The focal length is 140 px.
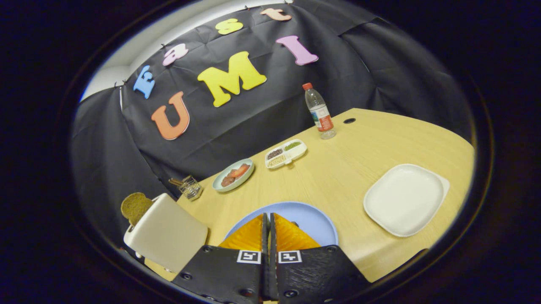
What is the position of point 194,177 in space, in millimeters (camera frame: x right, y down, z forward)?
(-547, 179, 805)

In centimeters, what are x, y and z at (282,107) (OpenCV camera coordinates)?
(4.6, -31.1, 74.4)

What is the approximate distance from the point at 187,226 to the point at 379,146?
0.52m

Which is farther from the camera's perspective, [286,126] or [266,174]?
[286,126]

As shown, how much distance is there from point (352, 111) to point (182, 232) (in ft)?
3.01

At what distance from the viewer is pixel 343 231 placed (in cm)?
15.2

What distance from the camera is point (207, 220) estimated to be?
0.33 m

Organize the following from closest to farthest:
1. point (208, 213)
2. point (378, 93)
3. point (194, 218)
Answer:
point (194, 218)
point (208, 213)
point (378, 93)

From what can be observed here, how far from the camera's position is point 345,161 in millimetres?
316

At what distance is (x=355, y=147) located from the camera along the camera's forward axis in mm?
348

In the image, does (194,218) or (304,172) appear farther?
(304,172)

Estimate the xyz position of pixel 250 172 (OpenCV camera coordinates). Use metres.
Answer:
(-0.087, 0.075, 0.493)

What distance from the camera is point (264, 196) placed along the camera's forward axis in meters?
0.34

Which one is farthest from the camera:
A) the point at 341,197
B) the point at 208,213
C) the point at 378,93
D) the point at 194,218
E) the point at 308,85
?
the point at 378,93

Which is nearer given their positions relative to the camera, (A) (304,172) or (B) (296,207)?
(B) (296,207)

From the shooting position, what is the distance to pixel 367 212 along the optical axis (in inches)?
5.78

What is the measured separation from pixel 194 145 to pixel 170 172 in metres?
0.33

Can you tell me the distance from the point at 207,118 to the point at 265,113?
353 mm

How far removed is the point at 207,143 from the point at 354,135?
77.1cm

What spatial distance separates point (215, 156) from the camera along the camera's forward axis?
792 millimetres

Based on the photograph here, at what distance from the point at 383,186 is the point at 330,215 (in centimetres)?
11.1

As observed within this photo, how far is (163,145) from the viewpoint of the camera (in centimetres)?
70.2

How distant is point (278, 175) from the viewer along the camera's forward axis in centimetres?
41.4
